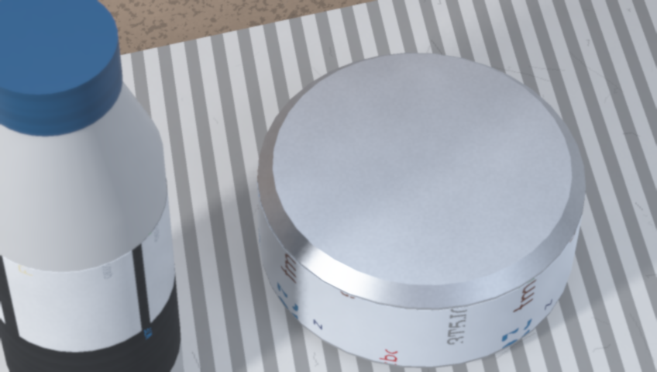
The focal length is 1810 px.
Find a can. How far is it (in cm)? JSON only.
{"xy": [419, 208], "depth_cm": 45.7}
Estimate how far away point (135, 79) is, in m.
0.530
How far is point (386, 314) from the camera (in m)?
0.447
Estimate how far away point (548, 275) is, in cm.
45.5
